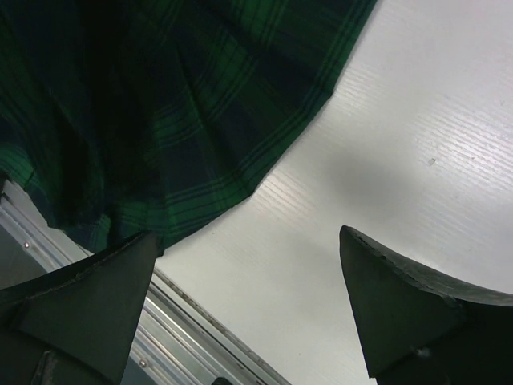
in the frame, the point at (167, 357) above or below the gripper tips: below
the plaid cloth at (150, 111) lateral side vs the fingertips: left
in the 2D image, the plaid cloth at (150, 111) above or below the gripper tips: above
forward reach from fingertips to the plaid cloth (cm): 19.1
